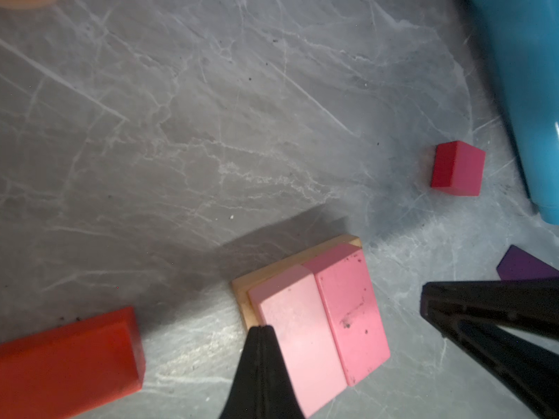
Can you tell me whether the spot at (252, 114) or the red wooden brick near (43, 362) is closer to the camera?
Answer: the red wooden brick near (43, 362)
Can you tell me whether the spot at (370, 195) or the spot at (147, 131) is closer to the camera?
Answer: the spot at (147, 131)
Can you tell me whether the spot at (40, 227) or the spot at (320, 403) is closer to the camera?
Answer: the spot at (40, 227)
